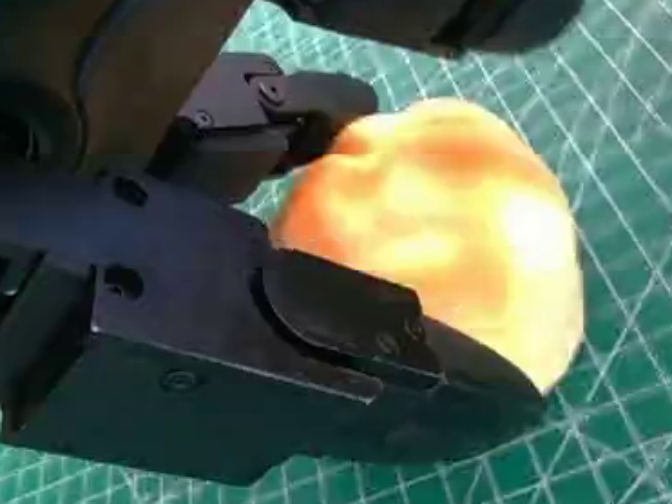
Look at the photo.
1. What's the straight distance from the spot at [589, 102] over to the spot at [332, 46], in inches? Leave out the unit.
4.3
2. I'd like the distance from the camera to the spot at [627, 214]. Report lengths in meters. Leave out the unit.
0.165
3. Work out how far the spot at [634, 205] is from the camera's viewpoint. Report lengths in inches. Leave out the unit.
6.5
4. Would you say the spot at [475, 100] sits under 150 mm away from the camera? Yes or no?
no
